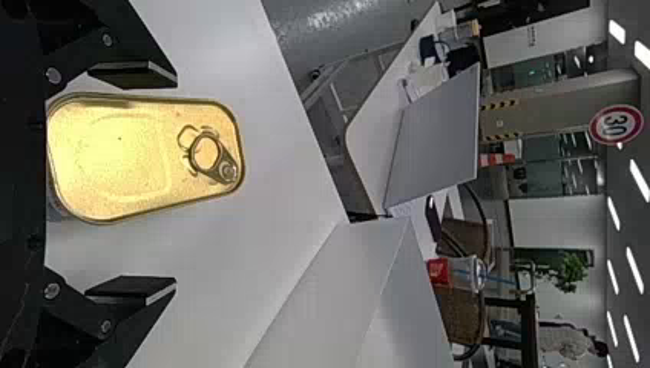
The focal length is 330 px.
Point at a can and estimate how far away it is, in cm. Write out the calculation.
Position in the image: (144, 157)
Edge pixels: (145, 97), (145, 212)
Size in the image = 212 − 97 = 115 px
True size ≈ 5.5 cm
Depth = focal length × true size ÷ size in the image = 330 × 5.5 ÷ 115 = 15.8 cm
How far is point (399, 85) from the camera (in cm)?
96.7
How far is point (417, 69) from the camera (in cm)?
102.2
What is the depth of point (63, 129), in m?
0.130
